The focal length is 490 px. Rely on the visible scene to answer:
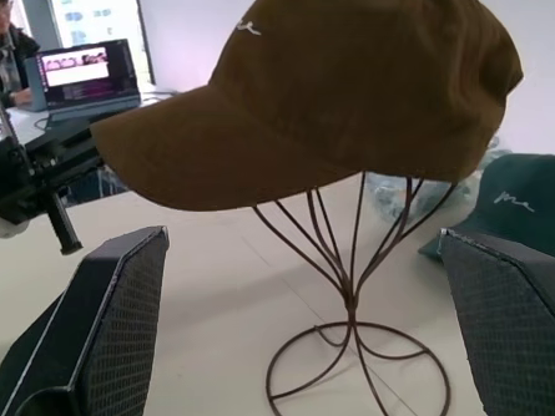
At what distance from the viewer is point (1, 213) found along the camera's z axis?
29.9 centimetres

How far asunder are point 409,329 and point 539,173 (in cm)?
22.8

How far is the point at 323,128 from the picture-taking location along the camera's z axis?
0.849 feet

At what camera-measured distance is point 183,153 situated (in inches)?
10.64

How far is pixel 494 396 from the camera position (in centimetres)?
8.4

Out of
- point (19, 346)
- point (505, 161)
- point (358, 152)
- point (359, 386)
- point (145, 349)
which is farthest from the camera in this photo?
point (505, 161)

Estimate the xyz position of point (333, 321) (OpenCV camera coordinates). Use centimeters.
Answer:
(5.5, 11.5, 50.5)

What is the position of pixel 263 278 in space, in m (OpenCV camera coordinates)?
(-0.017, 0.082, 0.578)

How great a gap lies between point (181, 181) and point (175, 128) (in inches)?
1.17

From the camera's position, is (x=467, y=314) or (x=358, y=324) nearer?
(x=467, y=314)

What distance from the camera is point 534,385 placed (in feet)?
0.239

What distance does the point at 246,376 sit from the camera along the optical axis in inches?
17.77

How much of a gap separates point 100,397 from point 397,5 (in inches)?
9.42

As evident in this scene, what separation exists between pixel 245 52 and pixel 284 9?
0.031m

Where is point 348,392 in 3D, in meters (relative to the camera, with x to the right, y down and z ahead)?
(0.059, 0.157, 0.425)

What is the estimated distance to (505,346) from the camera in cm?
8.0

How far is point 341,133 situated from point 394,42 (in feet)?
0.175

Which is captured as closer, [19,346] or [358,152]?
[19,346]

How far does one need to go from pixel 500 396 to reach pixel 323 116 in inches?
7.61

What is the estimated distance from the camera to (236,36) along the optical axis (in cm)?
27.1

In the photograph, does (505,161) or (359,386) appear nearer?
(359,386)

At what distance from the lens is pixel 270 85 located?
10.29 inches

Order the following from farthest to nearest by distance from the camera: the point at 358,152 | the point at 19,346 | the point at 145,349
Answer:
the point at 358,152 → the point at 145,349 → the point at 19,346
